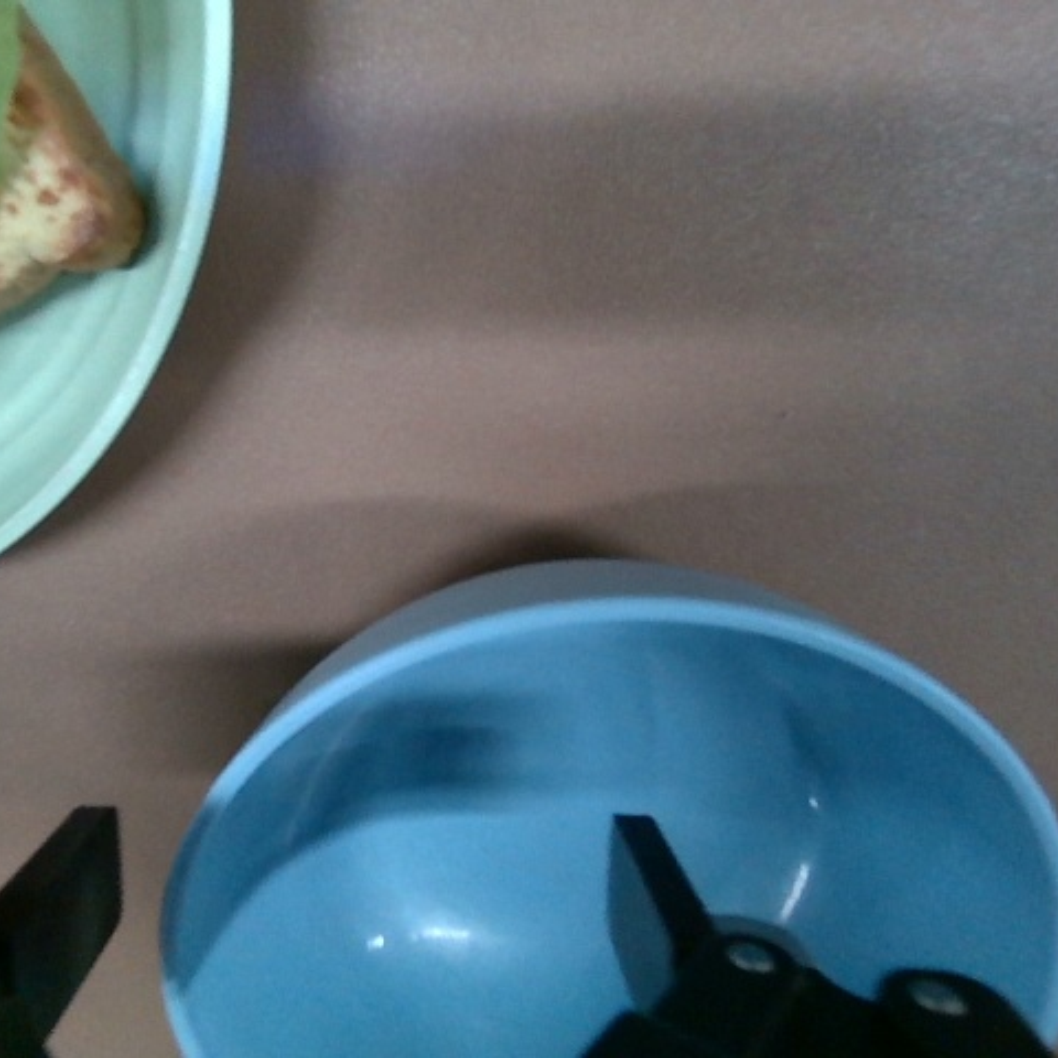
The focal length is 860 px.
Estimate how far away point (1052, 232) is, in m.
0.137
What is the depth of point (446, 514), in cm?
16.0
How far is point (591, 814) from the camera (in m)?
0.178
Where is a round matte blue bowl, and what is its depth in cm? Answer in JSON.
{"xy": [395, 887], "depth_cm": 17.8}
